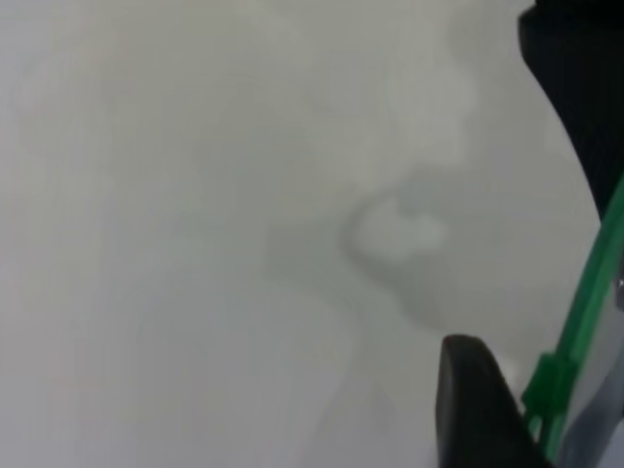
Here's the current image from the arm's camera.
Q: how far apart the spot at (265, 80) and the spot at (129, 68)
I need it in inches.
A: About 3.8 inches.
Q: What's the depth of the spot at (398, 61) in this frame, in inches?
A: About 13.4 inches.
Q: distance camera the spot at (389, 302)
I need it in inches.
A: About 11.6 inches.
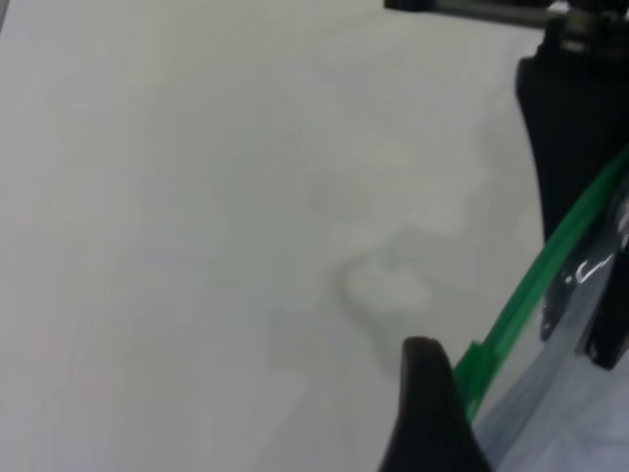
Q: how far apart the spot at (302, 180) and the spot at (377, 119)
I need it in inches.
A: About 2.5 inches.
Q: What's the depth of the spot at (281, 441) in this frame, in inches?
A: About 11.1 inches.
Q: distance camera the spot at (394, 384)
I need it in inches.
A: About 11.3 inches.
